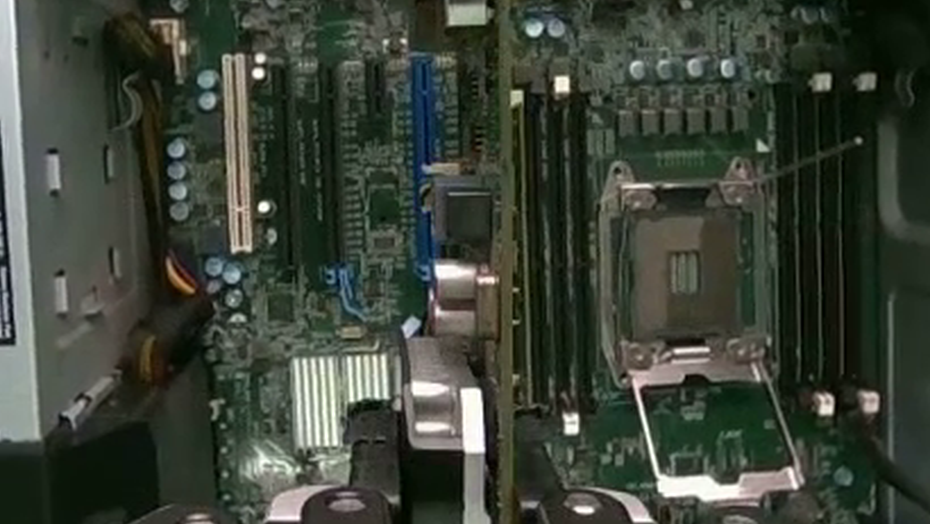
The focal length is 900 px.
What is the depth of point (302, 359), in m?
0.40
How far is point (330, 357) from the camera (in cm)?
39.9
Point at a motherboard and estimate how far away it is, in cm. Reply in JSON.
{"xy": [690, 98], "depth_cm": 40.2}
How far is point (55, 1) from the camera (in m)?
0.28
